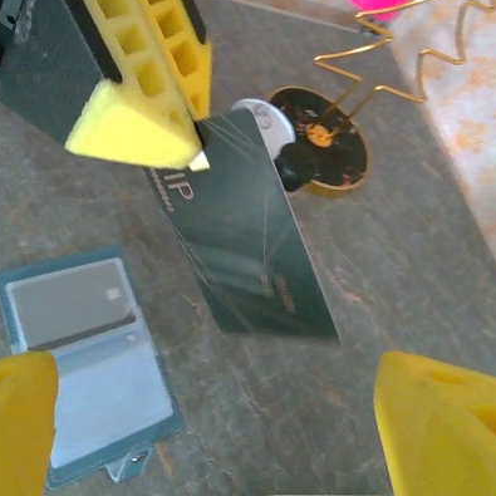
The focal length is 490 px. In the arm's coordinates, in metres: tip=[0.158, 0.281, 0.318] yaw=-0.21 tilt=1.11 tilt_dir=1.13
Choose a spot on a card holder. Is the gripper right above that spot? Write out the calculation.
Card holder: pixel (82, 314)
Going straight down, the gripper lands at: (24, 484)
Offset right in the picture ~ 0.018 m
Offset up in the picture ~ 0.114 m
Picture right, in the arm's axes = (cos(yaw), sin(yaw)) = (cos(-0.21), sin(-0.21)) = (0.978, -0.208)
Picture up, in the arm's axes = (-sin(yaw), cos(yaw)) = (0.208, 0.978)
Move = offset right * picture right + offset up * picture up = 0.018 * (0.978, -0.208) + 0.114 * (0.208, 0.978) = (0.041, 0.108) m
New position = tip + move = (0.158, 0.281) + (0.041, 0.108) = (0.199, 0.389) m
Length of the move = sqrt(0.041**2 + 0.108**2) = 0.116 m
Lined up (within 0.02 m)? 0.116 >= 0.02, so no
